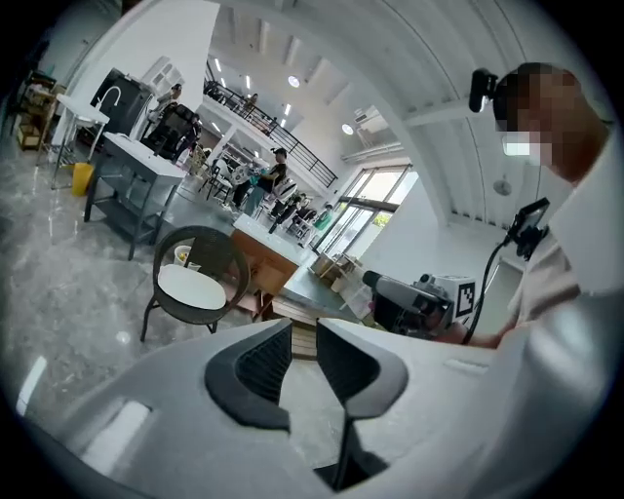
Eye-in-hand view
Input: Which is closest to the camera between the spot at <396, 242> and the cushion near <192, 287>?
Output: the cushion near <192, 287>
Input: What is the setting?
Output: It is a large, bright indoor workspace with a shiny grey floor and a railed upper level.
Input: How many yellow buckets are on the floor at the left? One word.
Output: One
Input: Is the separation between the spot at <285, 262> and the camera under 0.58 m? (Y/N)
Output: N
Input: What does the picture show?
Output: A fisheye view past two dark gripper jaws shows a person at the right wearing head-mounted gear and holding a gripper device, with a round-backed chair, tables and other people in a large bright room behind.
